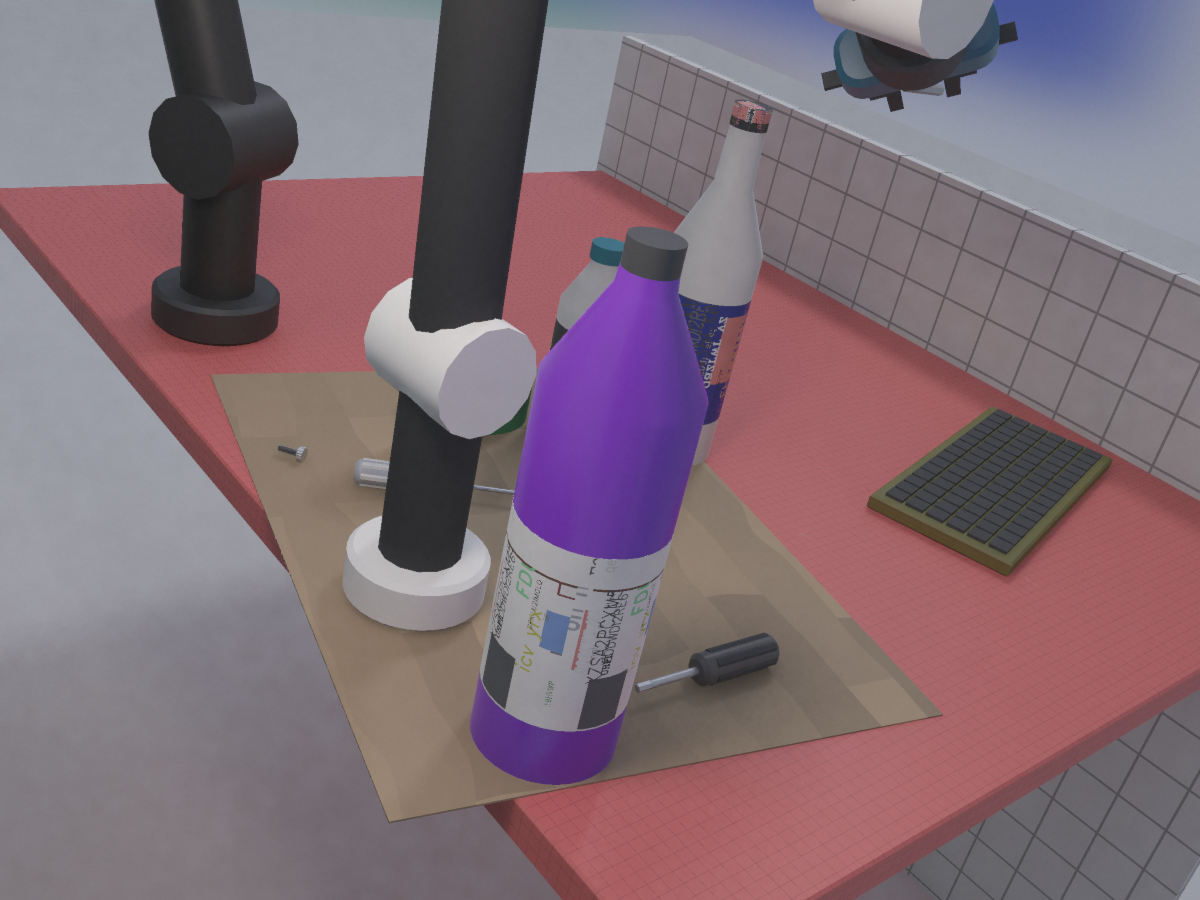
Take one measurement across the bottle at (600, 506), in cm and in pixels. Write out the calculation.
True size ~ 8.4 cm
Endpoints: (516, 485), (675, 525)
Size in pixels = sqrt((675 - 516)**2 + (525 - 485)**2) = 164 px
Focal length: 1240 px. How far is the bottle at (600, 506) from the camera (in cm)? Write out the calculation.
Distance = focal length * true size / size in pixels = 1240 * 8.4 / 164 = 63.5 cm
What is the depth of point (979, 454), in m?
1.17
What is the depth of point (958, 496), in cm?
108.4
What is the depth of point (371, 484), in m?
0.93
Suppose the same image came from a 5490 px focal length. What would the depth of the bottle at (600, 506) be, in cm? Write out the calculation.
Distance = focal length * true size / size in pixels = 5490 * 8.4 / 164 = 281.2 cm
